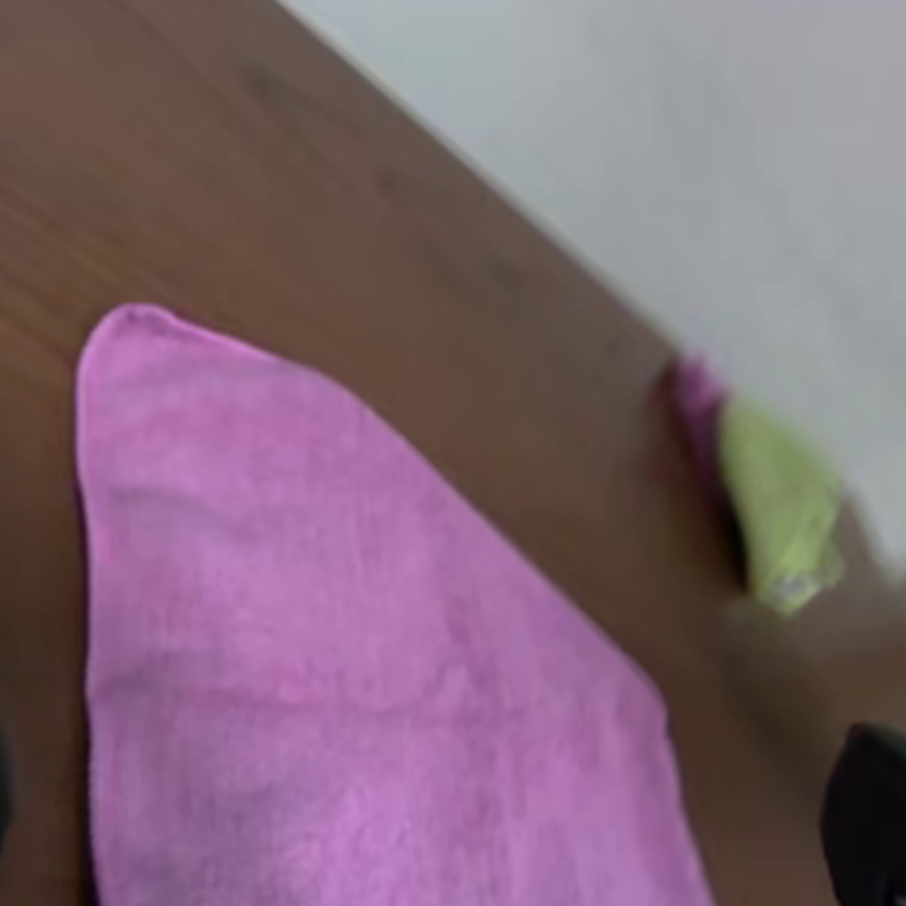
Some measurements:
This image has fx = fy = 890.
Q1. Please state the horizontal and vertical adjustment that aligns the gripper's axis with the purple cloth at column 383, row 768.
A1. 10 mm left and 156 mm down

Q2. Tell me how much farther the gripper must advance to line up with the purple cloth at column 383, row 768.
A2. 149 mm

